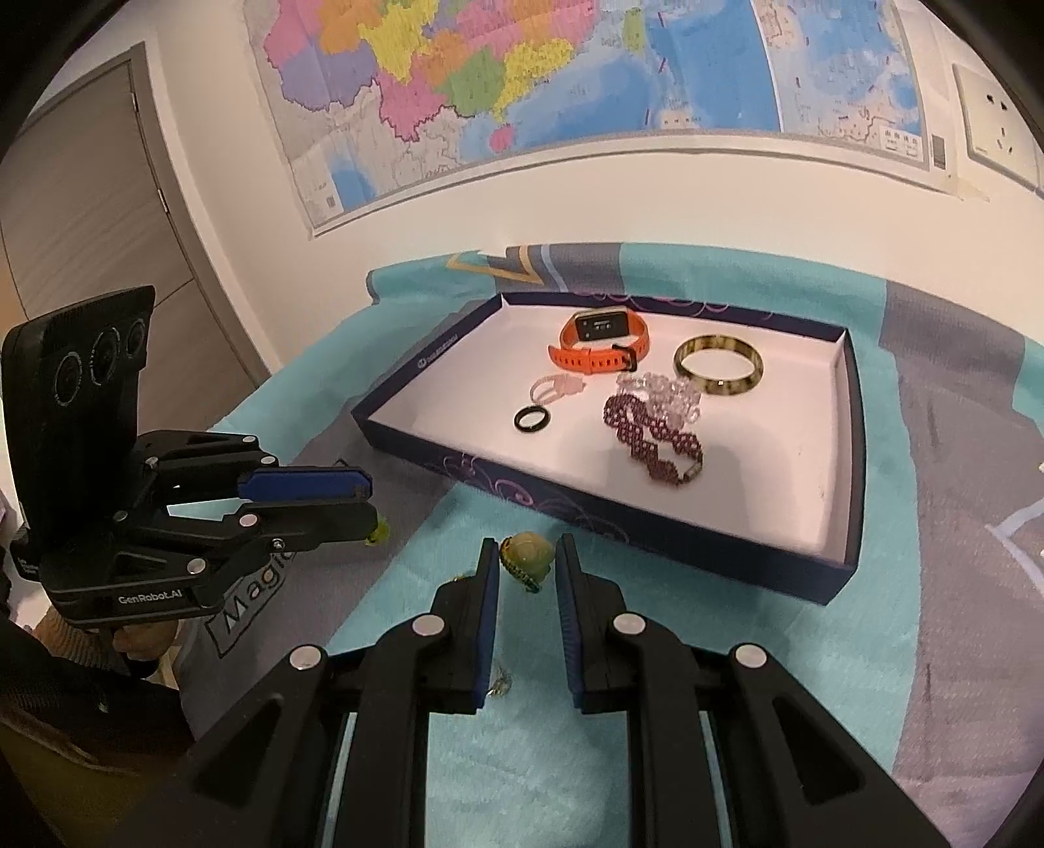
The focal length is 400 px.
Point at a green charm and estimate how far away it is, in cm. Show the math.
Position in the image: (527, 554)
Endpoints: (512, 575), (545, 539)
Size in the image = √((545 − 512)² + (575 − 539)²) = 49 px
Actual size ≈ 1.6 cm
Depth = focal length × actual size / size in the image = 400 × 1.6 / 49 = 13.1 cm
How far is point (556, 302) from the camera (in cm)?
33.0
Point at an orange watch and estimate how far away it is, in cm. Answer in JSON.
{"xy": [614, 322], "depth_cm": 29.0}
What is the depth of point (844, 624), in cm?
11.2
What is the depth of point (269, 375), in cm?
126.9
